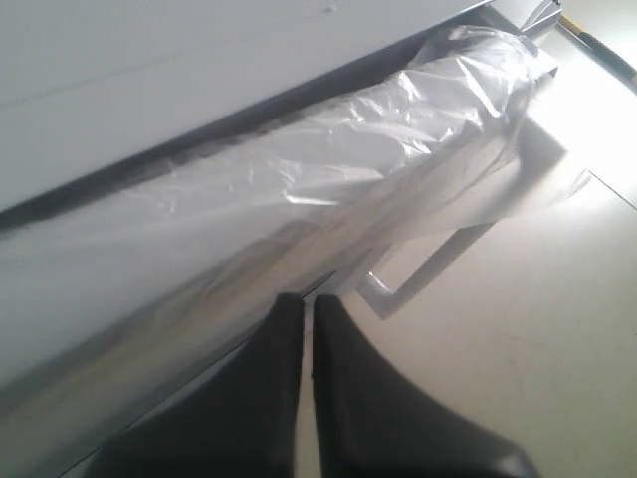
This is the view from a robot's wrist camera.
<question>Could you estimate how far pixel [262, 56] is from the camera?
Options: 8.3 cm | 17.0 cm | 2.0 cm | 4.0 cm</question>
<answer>17.0 cm</answer>
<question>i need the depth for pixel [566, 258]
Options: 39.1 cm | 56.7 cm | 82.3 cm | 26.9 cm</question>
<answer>56.7 cm</answer>
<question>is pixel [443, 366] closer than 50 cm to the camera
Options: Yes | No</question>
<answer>Yes</answer>
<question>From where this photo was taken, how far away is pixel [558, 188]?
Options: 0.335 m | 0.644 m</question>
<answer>0.644 m</answer>
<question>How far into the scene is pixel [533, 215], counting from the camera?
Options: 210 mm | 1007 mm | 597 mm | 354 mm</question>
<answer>597 mm</answer>
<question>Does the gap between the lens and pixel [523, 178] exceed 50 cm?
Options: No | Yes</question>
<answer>No</answer>
